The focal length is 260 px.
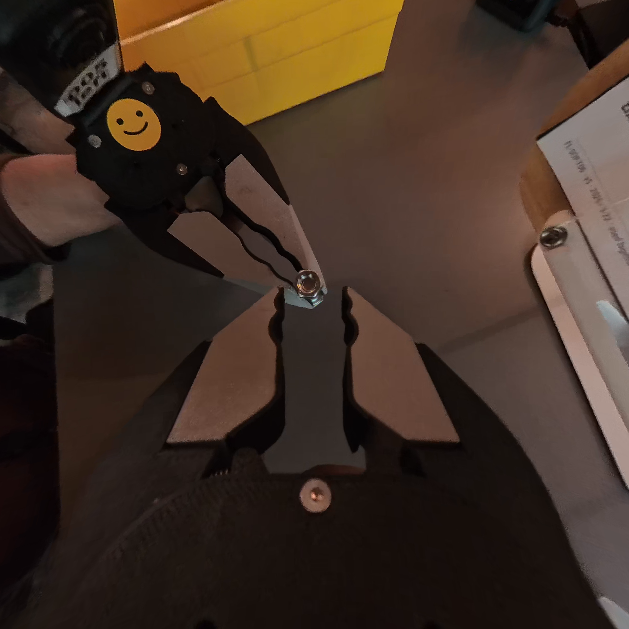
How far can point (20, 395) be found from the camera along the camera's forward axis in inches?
12.87

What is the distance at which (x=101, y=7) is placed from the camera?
8.6 cm

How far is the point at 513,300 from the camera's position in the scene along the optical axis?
9.11 inches

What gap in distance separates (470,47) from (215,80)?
269 millimetres

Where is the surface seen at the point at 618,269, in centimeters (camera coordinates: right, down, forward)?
(15.5, -2.3, 13.4)

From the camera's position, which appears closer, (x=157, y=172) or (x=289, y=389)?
(x=157, y=172)

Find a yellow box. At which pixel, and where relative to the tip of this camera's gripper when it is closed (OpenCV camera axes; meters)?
(258, 57), offset (-0.047, -0.203, 0.070)

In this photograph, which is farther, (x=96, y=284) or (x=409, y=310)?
(x=96, y=284)

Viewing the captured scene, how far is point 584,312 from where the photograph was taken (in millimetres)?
139

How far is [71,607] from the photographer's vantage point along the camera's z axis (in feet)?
0.124

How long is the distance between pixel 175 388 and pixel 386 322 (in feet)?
0.253

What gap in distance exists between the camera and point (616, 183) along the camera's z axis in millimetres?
132

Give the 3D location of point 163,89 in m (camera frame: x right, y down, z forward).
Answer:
(-0.082, -0.122, 0.143)

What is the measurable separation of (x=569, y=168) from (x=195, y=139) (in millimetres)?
208

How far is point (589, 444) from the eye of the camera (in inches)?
8.14

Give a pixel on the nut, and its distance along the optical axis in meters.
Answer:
[308, 283], 0.163 meters

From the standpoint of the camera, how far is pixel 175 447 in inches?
2.43

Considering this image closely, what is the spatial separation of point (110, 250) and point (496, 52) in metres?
0.451

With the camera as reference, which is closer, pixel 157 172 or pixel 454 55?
pixel 157 172
